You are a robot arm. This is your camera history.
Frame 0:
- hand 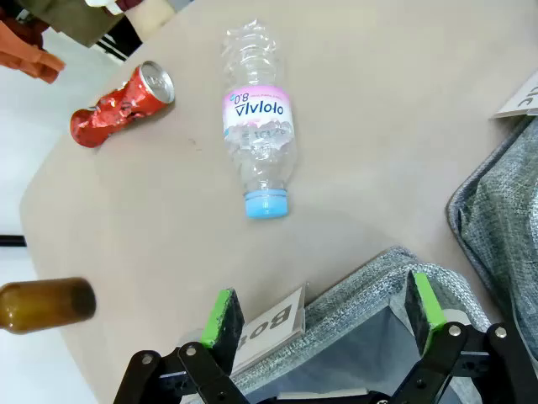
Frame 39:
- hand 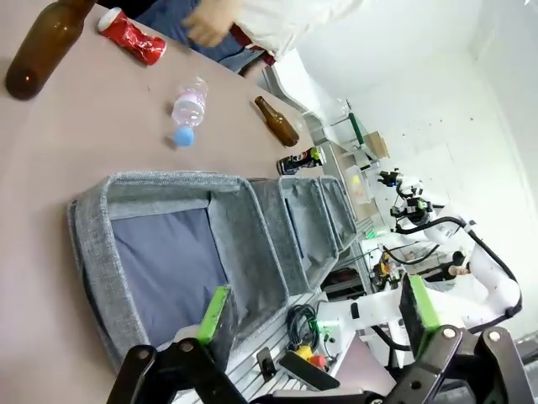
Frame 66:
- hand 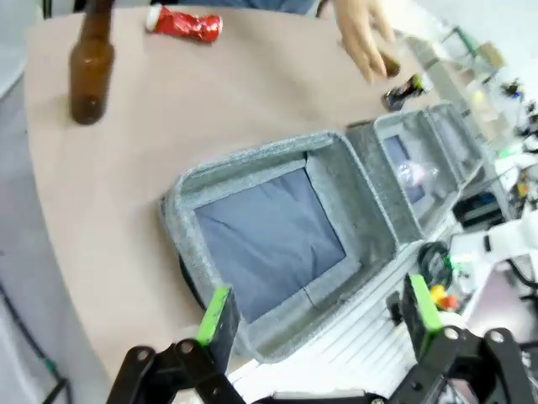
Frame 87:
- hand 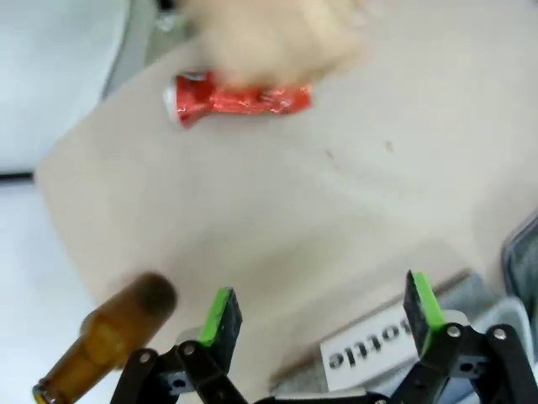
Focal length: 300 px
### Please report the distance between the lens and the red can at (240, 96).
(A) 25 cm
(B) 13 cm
(A) 25 cm

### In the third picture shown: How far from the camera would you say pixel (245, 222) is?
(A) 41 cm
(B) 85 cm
(A) 41 cm

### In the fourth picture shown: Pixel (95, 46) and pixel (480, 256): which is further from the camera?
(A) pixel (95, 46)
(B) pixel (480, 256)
(A) pixel (95, 46)

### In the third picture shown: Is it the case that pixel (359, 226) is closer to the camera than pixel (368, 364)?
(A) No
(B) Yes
(B) Yes

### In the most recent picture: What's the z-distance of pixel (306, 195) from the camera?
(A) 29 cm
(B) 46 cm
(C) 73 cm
(A) 29 cm

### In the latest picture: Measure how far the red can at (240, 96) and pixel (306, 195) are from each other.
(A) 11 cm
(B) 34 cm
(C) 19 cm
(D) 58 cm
(A) 11 cm

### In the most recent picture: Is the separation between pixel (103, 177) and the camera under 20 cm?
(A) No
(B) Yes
(A) No

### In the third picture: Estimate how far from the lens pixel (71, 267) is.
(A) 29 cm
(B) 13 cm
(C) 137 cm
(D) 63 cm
(A) 29 cm

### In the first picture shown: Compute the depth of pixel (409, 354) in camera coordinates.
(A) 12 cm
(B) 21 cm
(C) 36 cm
(B) 21 cm

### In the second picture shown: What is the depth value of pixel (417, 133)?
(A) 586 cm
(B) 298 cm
(B) 298 cm

